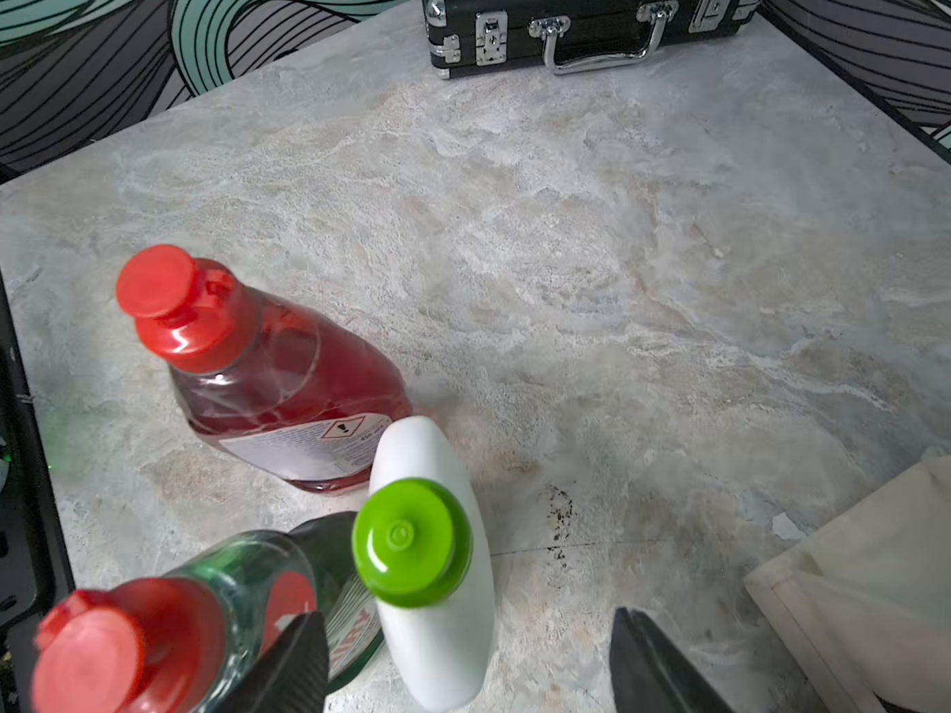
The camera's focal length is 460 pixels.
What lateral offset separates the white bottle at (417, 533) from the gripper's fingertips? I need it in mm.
About 10 mm to the left, I think.
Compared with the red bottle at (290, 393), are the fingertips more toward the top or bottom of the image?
The fingertips are closer to the bottom edge than the red bottle at (290, 393).
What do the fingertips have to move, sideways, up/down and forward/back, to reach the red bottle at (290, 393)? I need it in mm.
Looks like 60 mm to the left, 12 mm up and 78 mm forward.
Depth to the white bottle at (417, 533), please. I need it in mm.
About 105 mm from the camera.
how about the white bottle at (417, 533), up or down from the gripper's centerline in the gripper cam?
In the picture, up.
